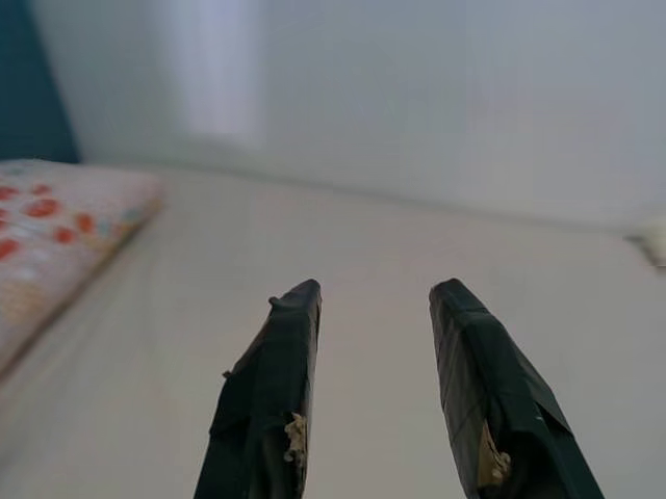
Range to the surface at (48, 263) (millimeters)?
559 mm
Any idea how far the surface at (45, 316) is from the surface at (57, 267) (millimeters)?
66 mm
The surface at (121, 25) is how far from the camera (millimeters)?
870 mm
What's the extra depth of the surface at (337, 61) beyond the surface at (44, 211) (millimeters)?
227 mm
Depth estimate for the surface at (43, 191), please. Answer in millimeters.
624 mm
How far into the scene is the surface at (57, 267), counting from the camera (millimeters)?
570 mm
